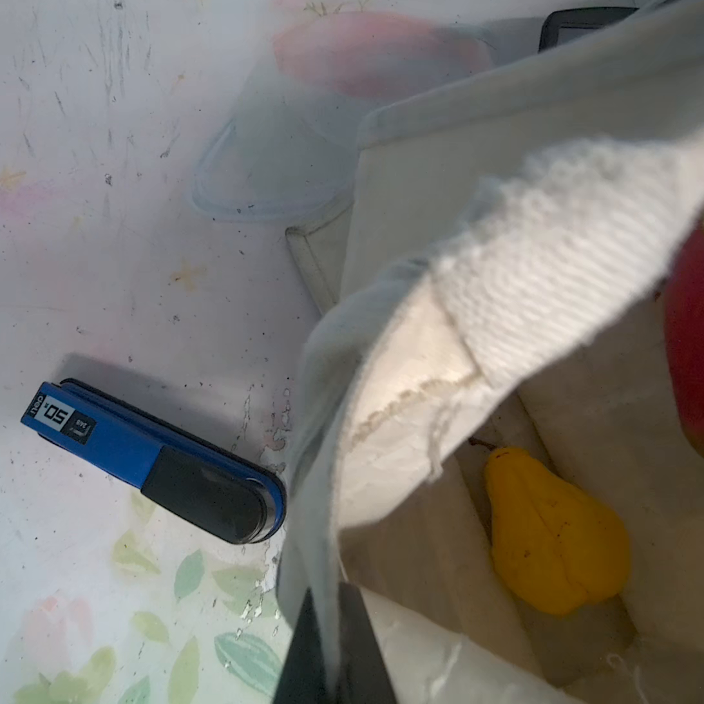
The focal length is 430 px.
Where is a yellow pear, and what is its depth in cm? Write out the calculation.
Location: (553, 533)
Opposite edges: (509, 590), (579, 488)
Size in the image = √((579 − 509)² + (590 − 488)²) = 124 px
Real size ≈ 6.1 cm
Distance = focal length × real size ÷ size in the image = 430 × 6.1 ÷ 124 = 21.2 cm
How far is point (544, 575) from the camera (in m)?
0.210
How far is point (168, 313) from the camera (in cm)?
28.3
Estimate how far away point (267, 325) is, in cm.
28.7
